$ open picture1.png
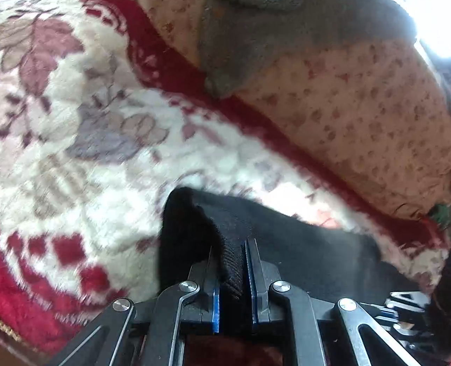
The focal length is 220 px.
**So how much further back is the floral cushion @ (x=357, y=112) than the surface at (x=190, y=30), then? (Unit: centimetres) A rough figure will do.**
11 centimeters

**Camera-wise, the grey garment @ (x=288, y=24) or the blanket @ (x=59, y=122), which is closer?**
the blanket

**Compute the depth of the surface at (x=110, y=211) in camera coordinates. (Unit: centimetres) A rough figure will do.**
17 centimeters

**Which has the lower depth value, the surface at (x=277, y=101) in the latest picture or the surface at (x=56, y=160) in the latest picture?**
the surface at (x=56, y=160) in the latest picture

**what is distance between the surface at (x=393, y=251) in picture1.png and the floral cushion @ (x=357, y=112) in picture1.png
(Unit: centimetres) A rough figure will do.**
40 centimeters

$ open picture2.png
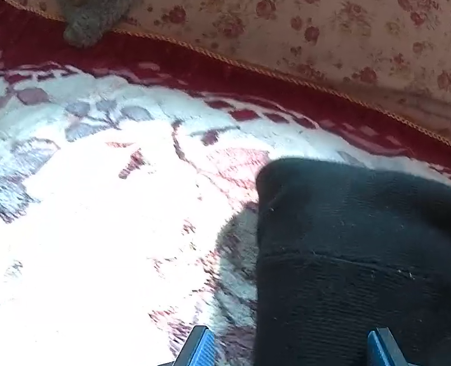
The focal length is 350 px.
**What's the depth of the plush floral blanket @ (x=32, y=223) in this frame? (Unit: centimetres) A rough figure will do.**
18 centimeters

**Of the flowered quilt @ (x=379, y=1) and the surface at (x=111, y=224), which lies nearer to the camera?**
the surface at (x=111, y=224)

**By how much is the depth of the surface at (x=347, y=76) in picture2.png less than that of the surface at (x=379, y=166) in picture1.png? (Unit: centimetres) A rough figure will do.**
11 centimeters

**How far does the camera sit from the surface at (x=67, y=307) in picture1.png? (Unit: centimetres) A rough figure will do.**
11 centimeters

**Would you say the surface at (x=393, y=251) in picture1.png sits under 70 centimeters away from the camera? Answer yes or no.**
yes

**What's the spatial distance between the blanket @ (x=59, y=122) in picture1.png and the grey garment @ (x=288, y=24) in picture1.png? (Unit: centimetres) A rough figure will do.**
45 centimeters

